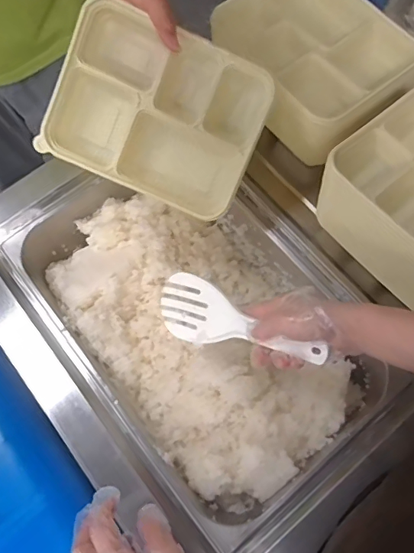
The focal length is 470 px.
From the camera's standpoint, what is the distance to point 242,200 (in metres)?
0.699

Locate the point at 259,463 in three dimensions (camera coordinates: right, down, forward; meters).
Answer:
(0.065, 0.231, 0.573)

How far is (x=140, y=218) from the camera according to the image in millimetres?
749

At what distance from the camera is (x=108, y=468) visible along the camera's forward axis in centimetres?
56.0

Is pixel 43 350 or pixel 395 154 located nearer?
pixel 395 154

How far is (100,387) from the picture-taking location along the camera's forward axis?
1.996 feet

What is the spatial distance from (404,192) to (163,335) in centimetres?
38.4

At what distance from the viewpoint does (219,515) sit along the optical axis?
0.597 meters

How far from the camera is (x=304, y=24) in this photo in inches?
28.59

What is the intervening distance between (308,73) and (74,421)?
0.546m

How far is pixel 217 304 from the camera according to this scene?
0.577 metres

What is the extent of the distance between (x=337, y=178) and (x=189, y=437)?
38.7 centimetres

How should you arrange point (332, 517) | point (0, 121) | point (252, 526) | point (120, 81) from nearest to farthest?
point (252, 526), point (120, 81), point (332, 517), point (0, 121)

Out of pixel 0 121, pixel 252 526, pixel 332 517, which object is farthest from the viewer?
pixel 0 121

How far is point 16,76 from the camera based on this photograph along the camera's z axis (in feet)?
2.562

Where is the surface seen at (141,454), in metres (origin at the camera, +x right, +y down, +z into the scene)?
(-0.079, 0.217, 0.573)

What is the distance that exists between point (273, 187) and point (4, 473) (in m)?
0.519

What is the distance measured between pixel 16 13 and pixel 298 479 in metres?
0.742

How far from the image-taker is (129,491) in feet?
1.803

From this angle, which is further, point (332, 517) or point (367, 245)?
point (332, 517)

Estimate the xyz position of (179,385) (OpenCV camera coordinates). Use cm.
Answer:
(-3.7, 15.1, 65.0)

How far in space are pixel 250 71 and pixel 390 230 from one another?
25.4 centimetres
